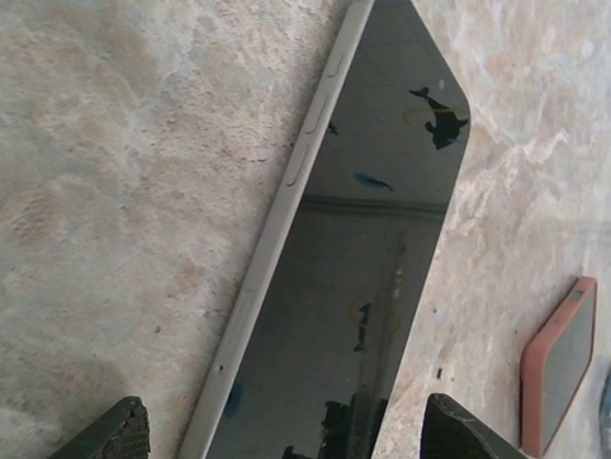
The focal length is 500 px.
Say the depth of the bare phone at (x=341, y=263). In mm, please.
130 mm
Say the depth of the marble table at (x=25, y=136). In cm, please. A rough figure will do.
8 cm
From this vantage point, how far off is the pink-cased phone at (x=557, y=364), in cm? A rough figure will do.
30 cm
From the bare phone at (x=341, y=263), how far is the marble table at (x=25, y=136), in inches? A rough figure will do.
3 in
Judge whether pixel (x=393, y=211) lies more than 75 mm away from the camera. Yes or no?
yes
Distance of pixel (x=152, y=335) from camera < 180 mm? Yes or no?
yes
